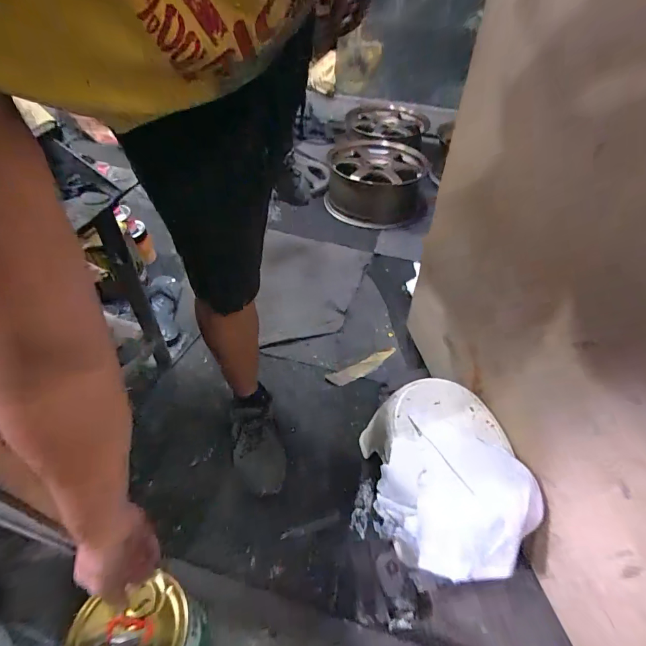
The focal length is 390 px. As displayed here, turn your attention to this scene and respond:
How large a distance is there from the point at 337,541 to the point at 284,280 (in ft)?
2.78

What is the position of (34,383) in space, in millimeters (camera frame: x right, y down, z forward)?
(-234, 49, 314)

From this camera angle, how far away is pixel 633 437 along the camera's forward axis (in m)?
0.53

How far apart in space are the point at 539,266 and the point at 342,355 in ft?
2.12

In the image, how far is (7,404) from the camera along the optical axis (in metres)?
0.32

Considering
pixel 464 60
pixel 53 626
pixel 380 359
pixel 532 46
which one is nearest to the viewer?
pixel 532 46

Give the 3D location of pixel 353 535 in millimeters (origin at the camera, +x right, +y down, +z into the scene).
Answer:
(67, 470, 861)

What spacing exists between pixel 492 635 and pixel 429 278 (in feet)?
2.54

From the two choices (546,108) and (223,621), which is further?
(223,621)

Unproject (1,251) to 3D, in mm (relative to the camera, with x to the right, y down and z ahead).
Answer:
(-187, -41, 226)

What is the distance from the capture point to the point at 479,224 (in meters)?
0.82

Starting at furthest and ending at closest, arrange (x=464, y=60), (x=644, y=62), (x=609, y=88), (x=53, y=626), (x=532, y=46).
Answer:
1. (x=464, y=60)
2. (x=53, y=626)
3. (x=532, y=46)
4. (x=609, y=88)
5. (x=644, y=62)

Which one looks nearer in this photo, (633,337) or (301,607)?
(633,337)

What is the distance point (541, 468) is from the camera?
692 millimetres

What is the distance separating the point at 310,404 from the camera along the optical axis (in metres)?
1.11

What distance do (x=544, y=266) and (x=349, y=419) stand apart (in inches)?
24.42

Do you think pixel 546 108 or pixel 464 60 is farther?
pixel 464 60

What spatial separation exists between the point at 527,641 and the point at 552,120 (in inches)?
36.04

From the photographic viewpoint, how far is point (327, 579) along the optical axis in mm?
801

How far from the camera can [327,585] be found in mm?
793

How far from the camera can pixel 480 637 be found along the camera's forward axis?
0.74m

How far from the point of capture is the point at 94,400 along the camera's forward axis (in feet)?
1.20

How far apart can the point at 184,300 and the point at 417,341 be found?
0.82 metres
